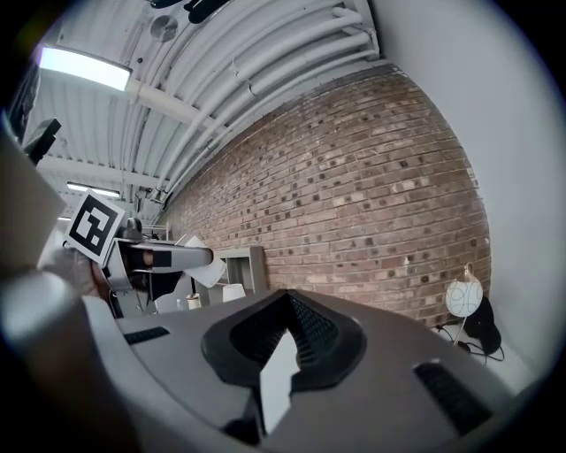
What is the depth value of pixel (279, 262) in millimeters? Digits only.

859

Which is the more faraway one, pixel (401, 251) or pixel (264, 131)?

pixel (264, 131)

Verify: pixel (201, 235) has smaller depth from the camera than pixel (189, 247). Write 1 for yes and 0 for no.

0

How much distance separates the camera from pixel (341, 259) in millimeters? Digits only.

667

What's the depth of pixel (258, 268) in this frame in millimeters? Digits only.

853

Checking: how far is pixel (341, 259) from pixel (279, 262) in millimeters? Digits only.

391

